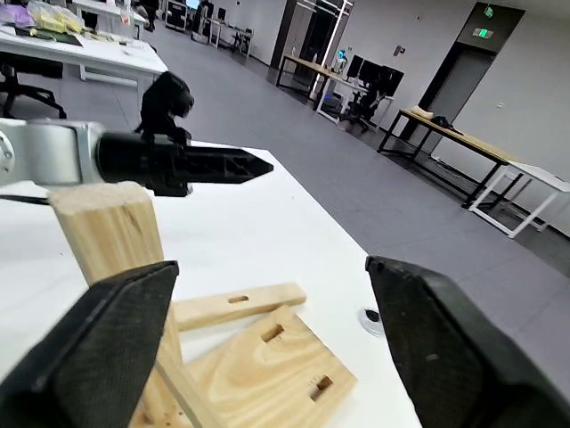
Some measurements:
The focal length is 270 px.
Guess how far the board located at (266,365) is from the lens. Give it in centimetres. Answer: The depth is 31.3 centimetres.
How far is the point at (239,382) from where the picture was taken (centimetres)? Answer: The depth is 28.9 centimetres.
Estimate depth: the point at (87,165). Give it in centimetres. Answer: Maybe 26.6 centimetres.
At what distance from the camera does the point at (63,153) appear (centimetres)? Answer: Somewhere near 25.6 centimetres.
